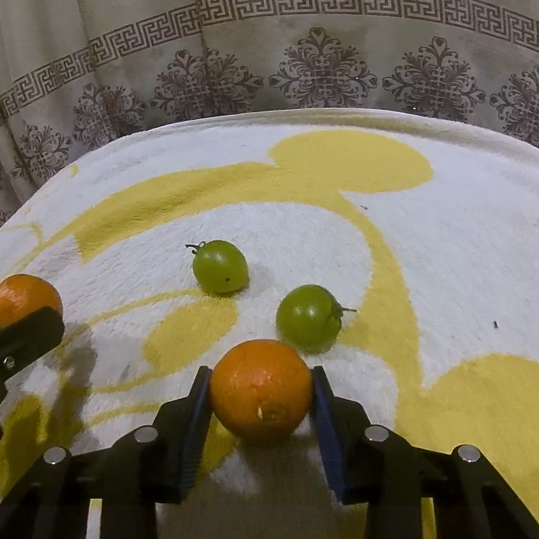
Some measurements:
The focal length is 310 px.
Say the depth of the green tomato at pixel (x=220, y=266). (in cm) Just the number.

16.2

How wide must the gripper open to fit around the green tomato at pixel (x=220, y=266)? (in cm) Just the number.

2.9

